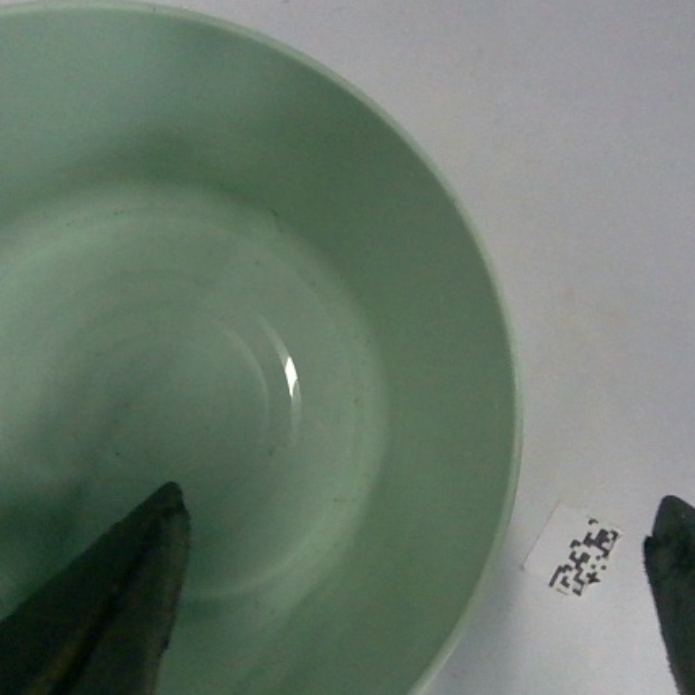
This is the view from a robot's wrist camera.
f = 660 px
**If the robot picked up the small code sticker, which horizontal direction would it need to carry it to reach the green bowl near (138, 255)?**
left

**Looking from the green bowl near (138, 255) in the image, is the small code sticker up or down?**
down

**Based on the image, is the small code sticker less than 2 inches across?**
yes

